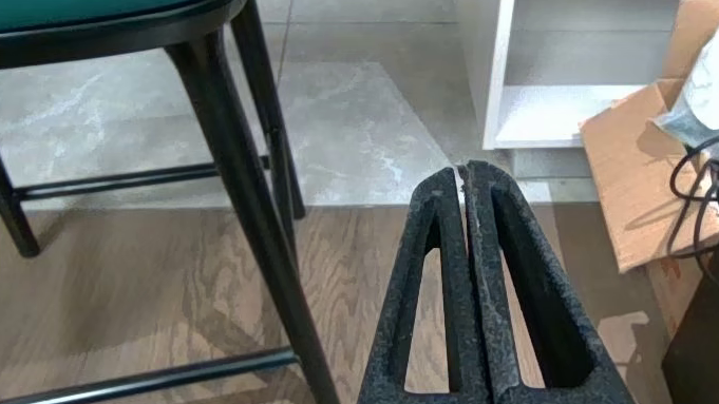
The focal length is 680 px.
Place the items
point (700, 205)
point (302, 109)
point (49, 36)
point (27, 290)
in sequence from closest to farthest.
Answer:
point (49, 36)
point (700, 205)
point (27, 290)
point (302, 109)

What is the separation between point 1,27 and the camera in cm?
42.6

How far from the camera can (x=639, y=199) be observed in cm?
81.1

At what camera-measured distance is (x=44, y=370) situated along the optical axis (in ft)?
2.916

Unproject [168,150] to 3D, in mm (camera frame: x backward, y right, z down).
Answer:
(-1207, -325, -87)

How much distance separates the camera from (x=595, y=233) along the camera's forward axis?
3.359 feet

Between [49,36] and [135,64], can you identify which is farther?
[135,64]

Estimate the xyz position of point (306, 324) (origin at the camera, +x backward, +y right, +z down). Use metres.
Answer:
(-0.701, -0.052, 0.126)

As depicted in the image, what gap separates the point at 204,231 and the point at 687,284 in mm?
683

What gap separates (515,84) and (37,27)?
2.728 ft

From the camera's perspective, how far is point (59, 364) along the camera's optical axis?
0.895 metres

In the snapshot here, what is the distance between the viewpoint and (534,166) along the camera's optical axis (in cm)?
112.5

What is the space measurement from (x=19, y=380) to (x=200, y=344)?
22.0 centimetres

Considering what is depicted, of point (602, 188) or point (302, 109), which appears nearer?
point (602, 188)

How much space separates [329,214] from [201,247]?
0.646ft

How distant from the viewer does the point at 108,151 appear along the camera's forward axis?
1207mm

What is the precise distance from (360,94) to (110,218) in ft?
1.646

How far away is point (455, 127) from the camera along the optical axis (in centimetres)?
122.9

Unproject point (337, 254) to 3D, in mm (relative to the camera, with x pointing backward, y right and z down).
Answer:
(-1008, -30, 79)

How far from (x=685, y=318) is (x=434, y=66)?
763mm

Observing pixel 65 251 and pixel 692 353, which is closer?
pixel 692 353

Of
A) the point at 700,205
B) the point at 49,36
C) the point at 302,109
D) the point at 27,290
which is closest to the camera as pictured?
the point at 49,36

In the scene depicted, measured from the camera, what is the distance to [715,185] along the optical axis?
2.511 ft
